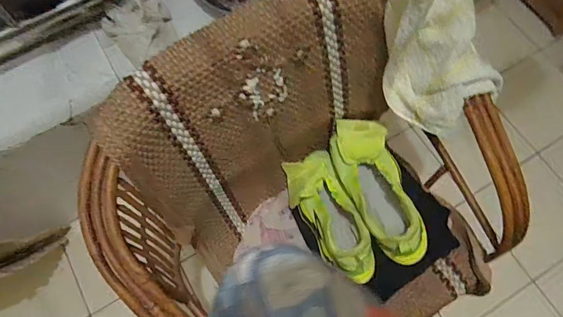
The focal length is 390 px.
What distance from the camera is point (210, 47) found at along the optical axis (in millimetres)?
546

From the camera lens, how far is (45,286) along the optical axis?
113.0cm

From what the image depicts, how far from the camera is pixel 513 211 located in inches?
24.68

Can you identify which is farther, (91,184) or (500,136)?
(500,136)

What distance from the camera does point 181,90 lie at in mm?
547

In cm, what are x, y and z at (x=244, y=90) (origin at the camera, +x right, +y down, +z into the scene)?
(-5.7, -10.5, 60.4)

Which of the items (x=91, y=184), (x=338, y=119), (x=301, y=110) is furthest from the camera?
(x=338, y=119)

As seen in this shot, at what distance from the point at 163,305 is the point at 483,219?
577mm

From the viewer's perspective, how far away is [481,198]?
69.8 centimetres

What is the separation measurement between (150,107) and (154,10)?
1.430 ft

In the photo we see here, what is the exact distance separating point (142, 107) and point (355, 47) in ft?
1.180

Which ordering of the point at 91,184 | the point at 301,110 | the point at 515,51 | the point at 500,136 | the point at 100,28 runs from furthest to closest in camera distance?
the point at 515,51
the point at 100,28
the point at 301,110
the point at 500,136
the point at 91,184

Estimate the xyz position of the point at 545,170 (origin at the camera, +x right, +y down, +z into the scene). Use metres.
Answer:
(0.967, 0.044, 1.430)

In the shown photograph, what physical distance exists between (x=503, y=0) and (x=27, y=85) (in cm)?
170.8

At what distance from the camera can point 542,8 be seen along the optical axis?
4.920ft

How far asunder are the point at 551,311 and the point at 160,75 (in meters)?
1.344

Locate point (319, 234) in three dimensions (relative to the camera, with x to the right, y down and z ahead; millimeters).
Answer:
(74, 148, 758)

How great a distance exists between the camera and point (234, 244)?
2.748ft

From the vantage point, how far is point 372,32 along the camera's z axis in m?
0.628

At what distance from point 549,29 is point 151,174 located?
1677 millimetres

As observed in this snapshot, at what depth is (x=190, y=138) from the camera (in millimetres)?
608

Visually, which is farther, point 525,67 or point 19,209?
point 525,67
